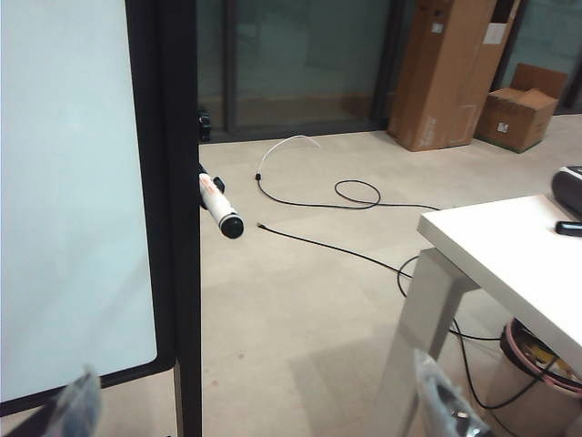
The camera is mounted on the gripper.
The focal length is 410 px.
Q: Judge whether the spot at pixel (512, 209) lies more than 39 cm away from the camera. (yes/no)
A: Yes
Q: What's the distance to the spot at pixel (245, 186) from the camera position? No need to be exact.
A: As far as I can tell, the spot at pixel (245, 186) is 209 cm from the camera.
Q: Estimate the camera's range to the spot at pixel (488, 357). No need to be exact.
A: The spot at pixel (488, 357) lies at roughly 127 cm from the camera.
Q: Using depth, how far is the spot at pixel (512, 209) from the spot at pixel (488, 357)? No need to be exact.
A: The distance from the spot at pixel (512, 209) to the spot at pixel (488, 357) is 92 cm.
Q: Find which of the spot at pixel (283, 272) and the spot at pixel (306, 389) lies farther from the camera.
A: Of the spot at pixel (283, 272) and the spot at pixel (306, 389), the one sitting further away is the spot at pixel (283, 272).
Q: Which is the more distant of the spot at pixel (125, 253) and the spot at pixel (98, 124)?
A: Between the spot at pixel (125, 253) and the spot at pixel (98, 124), the more distant from the lens is the spot at pixel (125, 253).
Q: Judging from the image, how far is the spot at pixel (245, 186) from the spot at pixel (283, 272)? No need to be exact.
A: From the spot at pixel (245, 186) to the spot at pixel (283, 272) it is 70 cm.
